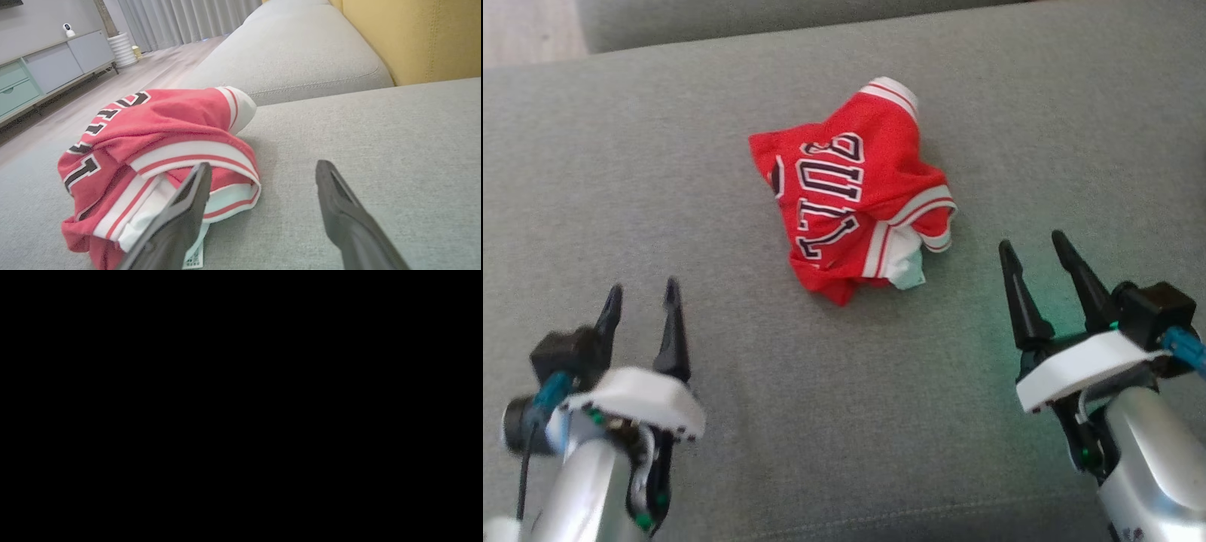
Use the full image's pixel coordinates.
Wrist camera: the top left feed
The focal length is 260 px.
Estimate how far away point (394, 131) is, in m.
0.26
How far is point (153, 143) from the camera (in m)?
0.17
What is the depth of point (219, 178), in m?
0.18
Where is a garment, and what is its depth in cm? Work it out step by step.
Position in the image: (154, 160)
Opposite edges: (65, 187), (259, 175)
Span in pixels = √((259 - 65)² + (187 - 175)²) = 194 px
True span ≈ 13.7 cm
Depth = focal length × true span / span in pixels = 260 × 13.7 / 194 = 18.4 cm
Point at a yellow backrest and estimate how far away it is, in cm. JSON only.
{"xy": [465, 2], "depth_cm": 38.4}
